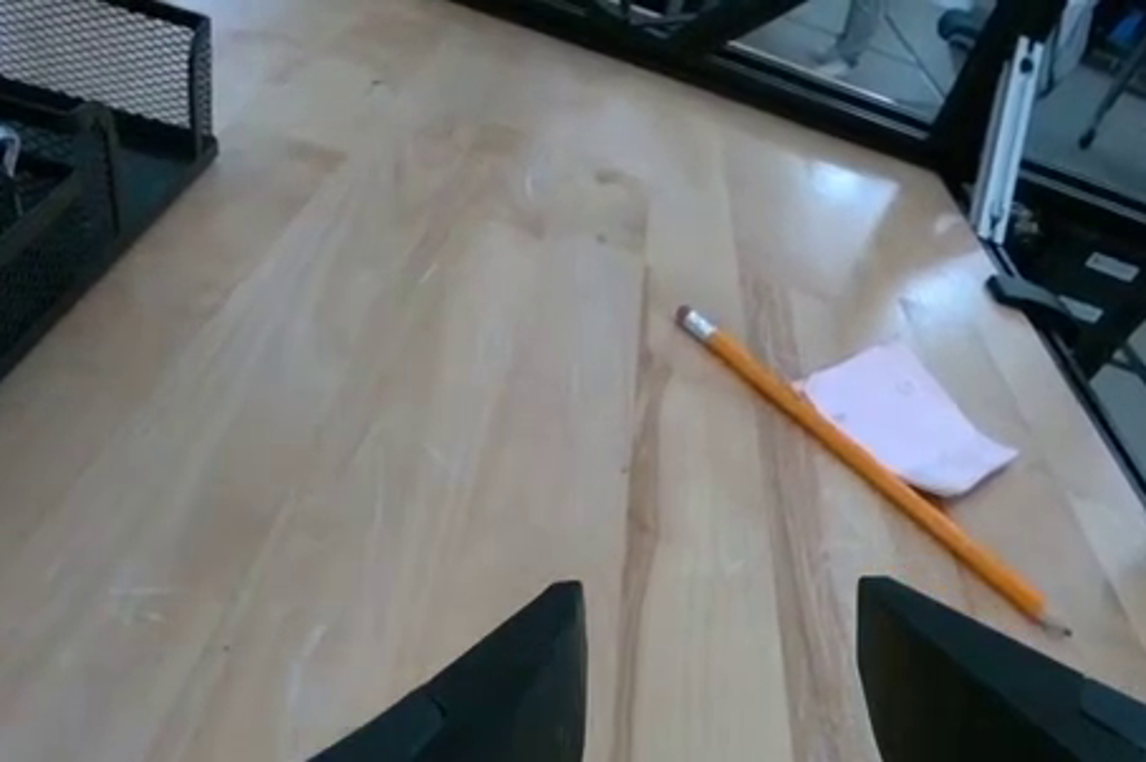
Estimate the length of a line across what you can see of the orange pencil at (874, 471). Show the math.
Physical span ≈ 18.5 cm
Opposite edges: (680, 308), (1067, 633)
Span in the image = √((1067 - 680)² + (633 - 308)²) = 505 px
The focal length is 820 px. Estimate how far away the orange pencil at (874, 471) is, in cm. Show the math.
Depth = focal length × physical span / span in the image = 820 × 18.5 / 505 = 30.0 cm
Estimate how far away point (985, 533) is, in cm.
29.7
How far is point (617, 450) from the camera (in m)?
0.266
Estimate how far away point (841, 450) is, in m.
0.300
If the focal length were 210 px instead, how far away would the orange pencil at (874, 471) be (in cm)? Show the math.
Depth = focal length × physical span / span in the image = 210 × 18.5 / 505 = 7.7 cm
